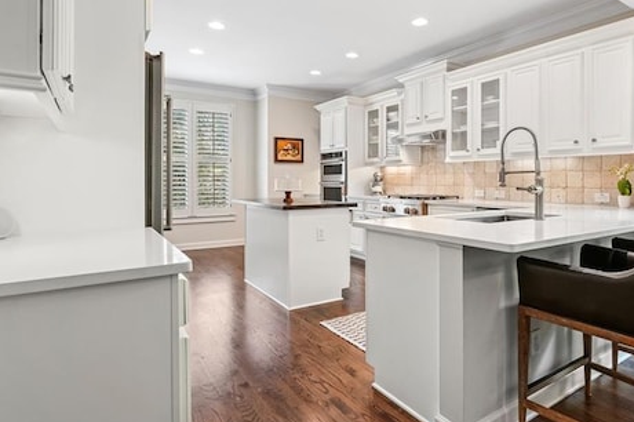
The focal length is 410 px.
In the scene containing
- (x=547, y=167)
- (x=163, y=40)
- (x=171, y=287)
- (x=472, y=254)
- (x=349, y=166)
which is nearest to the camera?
(x=171, y=287)

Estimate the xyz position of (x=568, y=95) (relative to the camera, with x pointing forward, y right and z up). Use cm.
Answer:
(317, 214, 98)

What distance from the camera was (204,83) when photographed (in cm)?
637

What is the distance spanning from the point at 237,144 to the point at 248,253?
2.95 meters

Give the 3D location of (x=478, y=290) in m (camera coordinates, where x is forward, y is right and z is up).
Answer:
(1.62, 0.67, -0.32)

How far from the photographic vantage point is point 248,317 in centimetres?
337

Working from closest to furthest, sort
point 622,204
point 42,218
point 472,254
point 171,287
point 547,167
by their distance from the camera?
point 171,287, point 472,254, point 42,218, point 622,204, point 547,167

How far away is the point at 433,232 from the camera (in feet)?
5.40

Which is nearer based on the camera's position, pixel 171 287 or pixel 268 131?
pixel 171 287

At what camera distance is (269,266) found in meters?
3.91

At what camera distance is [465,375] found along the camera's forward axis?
63.3 inches

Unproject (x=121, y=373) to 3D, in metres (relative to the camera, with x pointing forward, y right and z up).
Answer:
(1.16, -0.50, -0.42)

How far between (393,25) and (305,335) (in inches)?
115

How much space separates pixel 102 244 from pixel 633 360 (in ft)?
9.52

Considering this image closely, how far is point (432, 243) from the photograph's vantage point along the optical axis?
174 centimetres

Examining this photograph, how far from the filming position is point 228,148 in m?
6.79

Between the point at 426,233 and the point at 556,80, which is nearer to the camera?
the point at 426,233

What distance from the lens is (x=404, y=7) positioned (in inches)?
132

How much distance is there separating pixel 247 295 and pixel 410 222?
2.39 meters

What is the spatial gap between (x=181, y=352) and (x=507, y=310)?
132cm

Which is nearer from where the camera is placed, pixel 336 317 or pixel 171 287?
pixel 171 287

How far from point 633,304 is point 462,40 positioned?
3.59 meters

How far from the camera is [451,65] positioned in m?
4.34
